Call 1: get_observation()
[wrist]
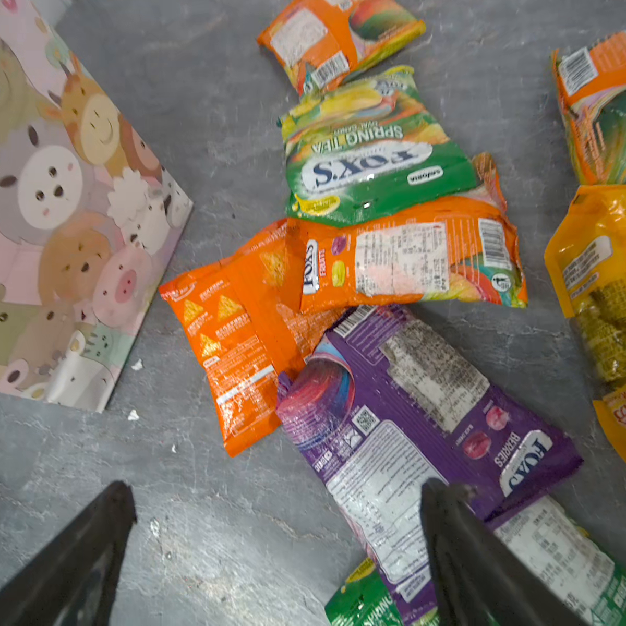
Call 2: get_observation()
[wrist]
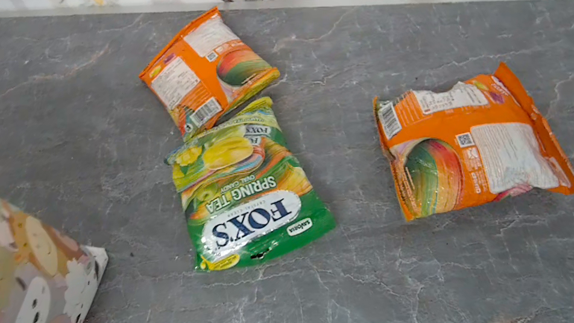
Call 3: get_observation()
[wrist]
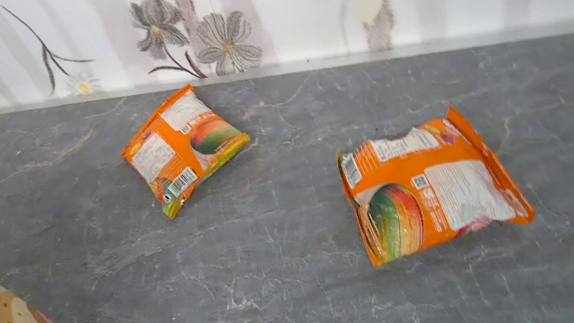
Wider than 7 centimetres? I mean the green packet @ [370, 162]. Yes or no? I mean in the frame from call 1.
yes

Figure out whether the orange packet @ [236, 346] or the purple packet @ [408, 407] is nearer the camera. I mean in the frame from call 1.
purple packet

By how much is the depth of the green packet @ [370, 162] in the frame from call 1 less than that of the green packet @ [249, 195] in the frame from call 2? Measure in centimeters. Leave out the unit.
11.7

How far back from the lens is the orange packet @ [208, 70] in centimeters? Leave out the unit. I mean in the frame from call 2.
48.0

